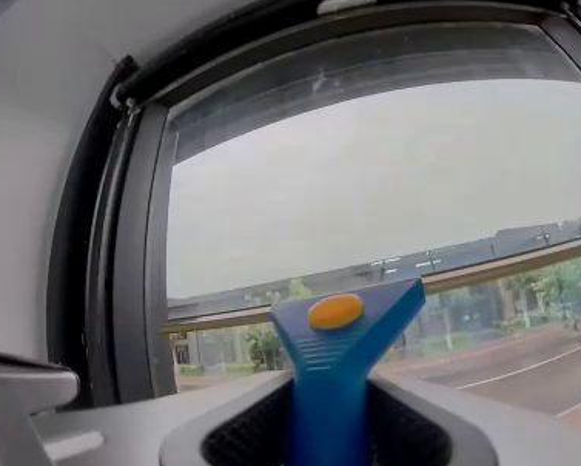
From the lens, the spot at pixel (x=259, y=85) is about 377 mm away.
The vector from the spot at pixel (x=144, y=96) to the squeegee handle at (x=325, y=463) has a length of 504 mm.
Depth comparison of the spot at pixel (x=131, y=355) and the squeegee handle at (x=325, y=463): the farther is the spot at pixel (x=131, y=355).
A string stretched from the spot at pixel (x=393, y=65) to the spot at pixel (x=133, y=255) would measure 470 mm.
